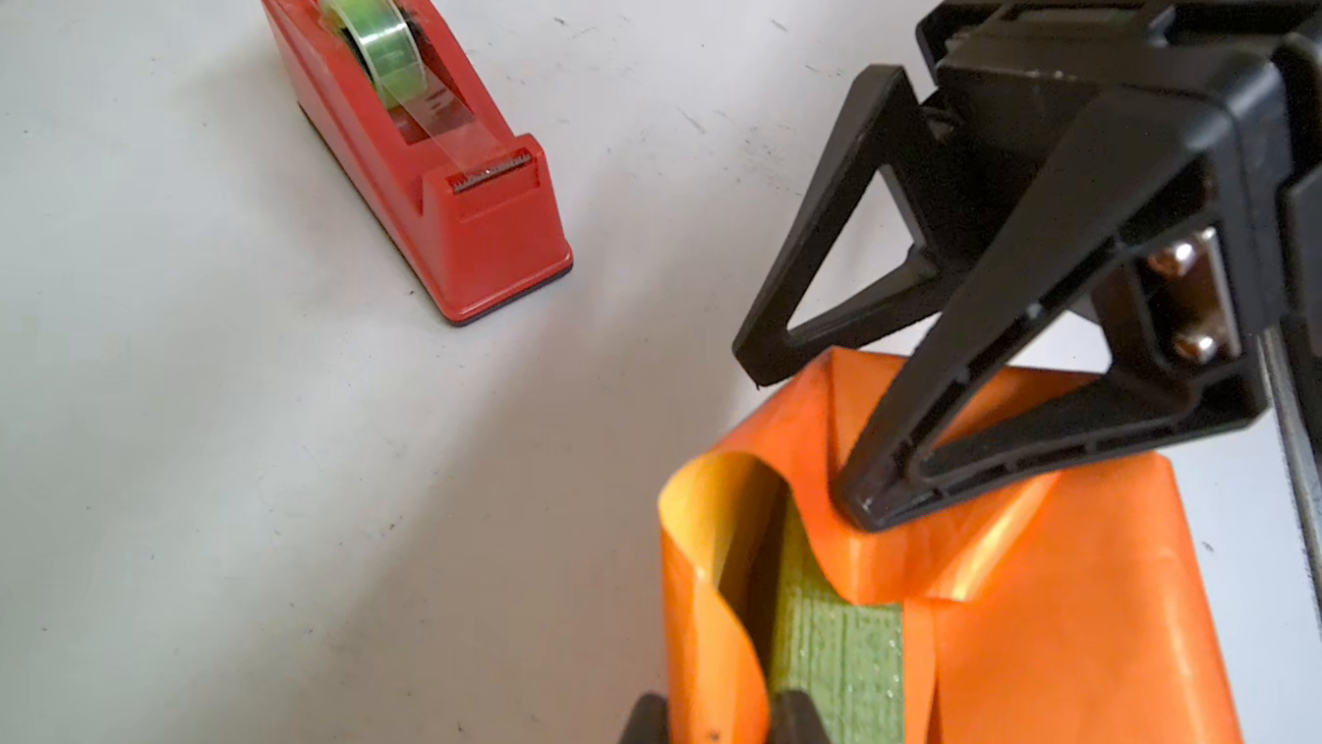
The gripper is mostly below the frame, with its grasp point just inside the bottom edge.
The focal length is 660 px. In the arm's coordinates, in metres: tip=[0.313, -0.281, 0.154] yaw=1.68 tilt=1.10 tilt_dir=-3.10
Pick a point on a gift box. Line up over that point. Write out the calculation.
Gift box: pixel (839, 663)
Going straight down, the gripper lands at: (723, 735)
Gap right in the image ≈ 0.025 m
Gap up in the image ≈ 0.013 m
Image right, in the arm's axes = (cos(yaw), sin(yaw)) = (cos(1.68), sin(1.68)) = (-0.109, 0.994)
Image up, in the arm's axes = (-sin(yaw), cos(yaw)) = (-0.994, -0.109)
Move = gap right × image right + gap up × image up = 0.025 × (-0.109, 0.994) + 0.013 × (-0.994, -0.109) = (-0.016, 0.023) m
Goal = tip + move = (0.313, -0.281) + (-0.016, 0.023) = (0.297, -0.258) m
Distance to move = √((-0.016)² + 0.023²) = 0.028 m
Lined up before the move (within 0.02 m)? 0.028 ≥ 0.02, so no
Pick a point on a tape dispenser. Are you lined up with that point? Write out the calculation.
Tape dispenser: pixel (409, 133)
Going straight down, the gripper lands at: (723, 735)
Gap right in the image ≈ -0.117 m
Gap up in the image ≈ 0.211 m
Image right, in the arm's axes = (cos(yaw), sin(yaw)) = (cos(1.68), sin(1.68)) = (-0.109, 0.994)
Image up, in the arm's axes = (-sin(yaw), cos(yaw)) = (-0.994, -0.109)
Move = gap right × image right + gap up × image up = -0.117 × (-0.109, 0.994) + 0.211 × (-0.994, -0.109) = (-0.197, -0.139) m
Goal = tip + move = (0.313, -0.281) + (-0.197, -0.139) = (0.116, -0.420) m
Distance to move = √((-0.197)² + (-0.139)²) = 0.241 m
Lined up (within 0.02 m)? 0.241 ≥ 0.02, so no
